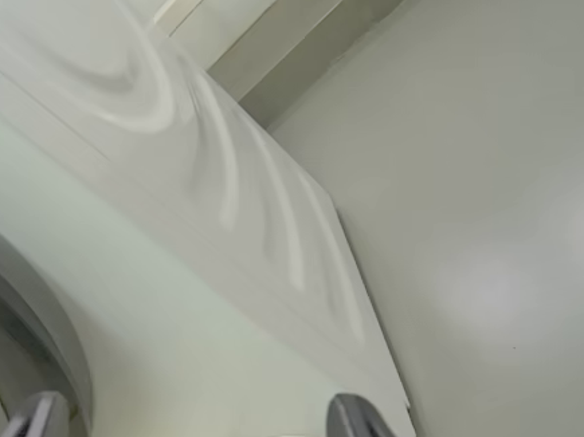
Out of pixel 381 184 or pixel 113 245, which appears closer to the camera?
pixel 113 245

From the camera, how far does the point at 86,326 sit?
44.6 centimetres

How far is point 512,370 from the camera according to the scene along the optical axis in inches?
23.50

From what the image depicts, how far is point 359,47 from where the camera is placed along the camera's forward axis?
1.17 metres

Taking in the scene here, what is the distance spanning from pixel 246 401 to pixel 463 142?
1.509ft

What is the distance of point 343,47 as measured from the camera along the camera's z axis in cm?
115.9

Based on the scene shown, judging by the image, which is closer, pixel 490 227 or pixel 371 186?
pixel 490 227

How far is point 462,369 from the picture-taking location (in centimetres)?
63.1

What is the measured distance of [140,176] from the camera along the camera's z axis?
45.5 cm

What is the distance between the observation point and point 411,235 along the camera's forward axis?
796 mm

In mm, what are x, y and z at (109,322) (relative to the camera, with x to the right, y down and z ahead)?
(-129, 73, 448)

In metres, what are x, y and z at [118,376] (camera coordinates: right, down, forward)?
(-0.131, 0.119, 0.478)

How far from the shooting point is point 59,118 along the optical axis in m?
0.41

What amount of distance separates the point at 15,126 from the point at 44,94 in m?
0.06

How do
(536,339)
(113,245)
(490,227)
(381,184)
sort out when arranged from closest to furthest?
(113,245) → (536,339) → (490,227) → (381,184)

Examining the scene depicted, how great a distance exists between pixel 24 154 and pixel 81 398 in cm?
17.0

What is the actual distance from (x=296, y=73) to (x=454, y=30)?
270 millimetres

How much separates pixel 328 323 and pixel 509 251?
0.711ft

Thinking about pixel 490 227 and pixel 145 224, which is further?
pixel 490 227

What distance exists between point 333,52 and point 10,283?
872 mm

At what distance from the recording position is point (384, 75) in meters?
1.06

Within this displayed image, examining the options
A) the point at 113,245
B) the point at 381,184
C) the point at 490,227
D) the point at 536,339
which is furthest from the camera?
the point at 381,184

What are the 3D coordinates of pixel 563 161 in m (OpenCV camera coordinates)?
(0.261, -0.053, 0.714)
